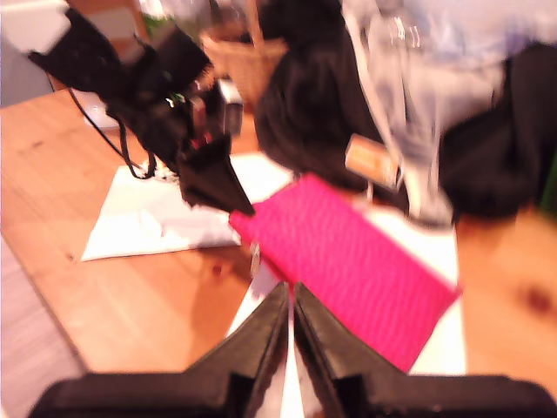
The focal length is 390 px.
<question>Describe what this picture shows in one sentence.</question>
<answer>A blurry view of a wooden table with a bright pink-red cloth-like item on white sheets, a black robotic-looking device on the left, and dark and pale fabric or bags and a wicker basket behind, with dark gripper fingers at the bottom edge.</answer>
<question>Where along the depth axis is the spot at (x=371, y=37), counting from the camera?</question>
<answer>I'd say 0.601 meters.</answer>
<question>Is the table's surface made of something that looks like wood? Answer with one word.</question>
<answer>Yes</answer>
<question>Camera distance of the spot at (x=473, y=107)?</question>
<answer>Around 0.513 meters.</answer>
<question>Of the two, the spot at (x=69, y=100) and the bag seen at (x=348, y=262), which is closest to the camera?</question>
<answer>The bag seen at (x=348, y=262), by the look of it.</answer>
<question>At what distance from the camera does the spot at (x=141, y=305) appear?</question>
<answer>The spot at (x=141, y=305) sits about 0.408 meters away.</answer>
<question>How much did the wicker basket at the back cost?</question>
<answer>The photo can't show what the basket cost.</answer>
